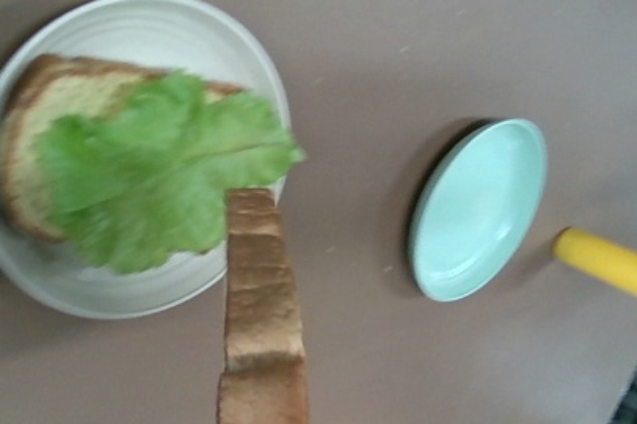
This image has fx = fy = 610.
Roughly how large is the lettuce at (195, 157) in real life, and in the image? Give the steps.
True size ~ 15.8 cm
Opposite edges: (50, 219), (280, 122)
Apparent size = sqrt((280 - 50)**2 + (219 - 122)**2) = 250 px
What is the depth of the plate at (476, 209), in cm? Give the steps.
True size ~ 19.9 cm
Opposite edges: (431, 297), (520, 119)
Apparent size = sqrt((520 - 431)**2 + (297 - 119)**2) = 199 px
Depth = focal length * true size / apparent size = 610 * 19.9 / 199 = 61.0 cm
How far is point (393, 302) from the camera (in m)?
0.641
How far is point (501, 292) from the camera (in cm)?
79.4
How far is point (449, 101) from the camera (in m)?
0.553
